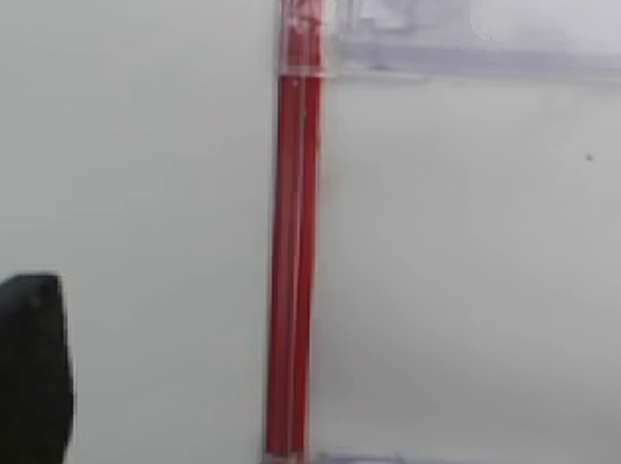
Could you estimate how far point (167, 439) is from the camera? 269 mm
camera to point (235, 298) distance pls 256 mm
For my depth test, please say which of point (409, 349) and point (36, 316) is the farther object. point (409, 349)
